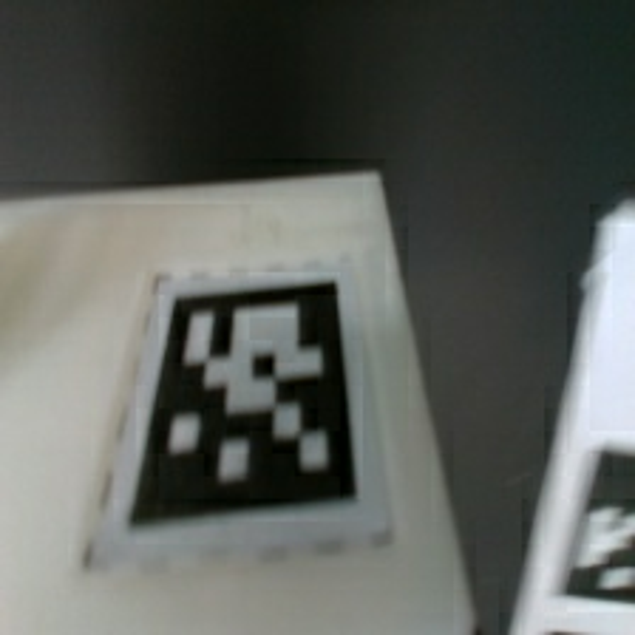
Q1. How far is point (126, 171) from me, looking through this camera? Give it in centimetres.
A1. 12.5 cm

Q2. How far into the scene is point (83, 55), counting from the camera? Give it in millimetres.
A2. 114 mm

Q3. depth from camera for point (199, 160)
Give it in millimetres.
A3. 123 mm

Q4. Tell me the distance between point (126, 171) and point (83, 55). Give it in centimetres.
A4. 1.9 cm

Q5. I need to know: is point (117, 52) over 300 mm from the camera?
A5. no

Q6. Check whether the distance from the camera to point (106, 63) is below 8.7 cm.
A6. no

